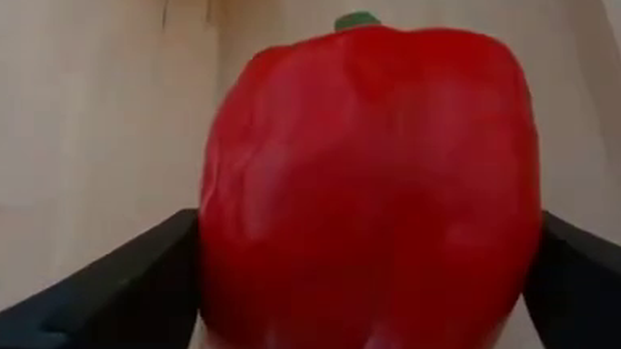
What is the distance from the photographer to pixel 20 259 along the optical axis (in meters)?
0.161

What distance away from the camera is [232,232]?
0.285ft

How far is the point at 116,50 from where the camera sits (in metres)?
0.187

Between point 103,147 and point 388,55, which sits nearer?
point 388,55

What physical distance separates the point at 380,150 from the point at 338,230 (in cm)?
1.4

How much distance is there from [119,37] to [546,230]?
0.158m

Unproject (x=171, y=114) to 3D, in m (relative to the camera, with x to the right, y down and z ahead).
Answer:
(-0.047, -0.020, 0.176)

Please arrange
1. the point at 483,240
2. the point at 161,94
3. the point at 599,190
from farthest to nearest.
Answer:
the point at 161,94
the point at 599,190
the point at 483,240

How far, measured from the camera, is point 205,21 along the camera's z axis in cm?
18.9

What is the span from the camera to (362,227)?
0.271ft

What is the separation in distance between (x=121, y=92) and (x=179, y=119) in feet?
0.080

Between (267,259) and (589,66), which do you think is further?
(589,66)

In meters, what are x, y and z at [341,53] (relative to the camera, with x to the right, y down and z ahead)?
(0.005, -0.020, 0.087)

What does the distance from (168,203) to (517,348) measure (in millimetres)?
110

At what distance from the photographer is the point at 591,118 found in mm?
165

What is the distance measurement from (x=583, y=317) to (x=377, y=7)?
13.4 cm

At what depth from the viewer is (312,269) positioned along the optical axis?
8.5cm

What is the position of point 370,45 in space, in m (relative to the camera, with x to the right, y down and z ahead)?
(0.010, -0.022, 0.088)

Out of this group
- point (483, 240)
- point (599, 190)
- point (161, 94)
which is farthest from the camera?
point (161, 94)

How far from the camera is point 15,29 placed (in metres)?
0.193

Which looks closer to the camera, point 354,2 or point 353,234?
point 353,234

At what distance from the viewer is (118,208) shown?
0.540ft

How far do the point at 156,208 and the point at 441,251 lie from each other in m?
0.106
